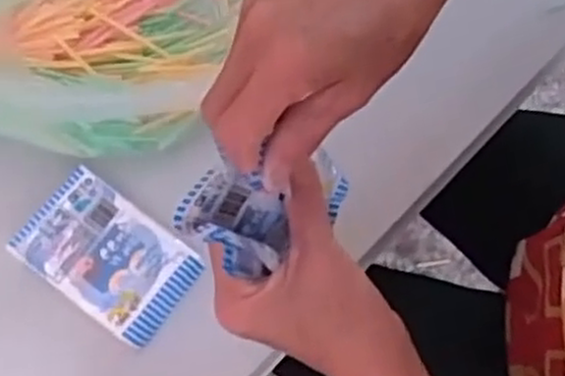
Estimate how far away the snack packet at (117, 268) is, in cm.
48.3
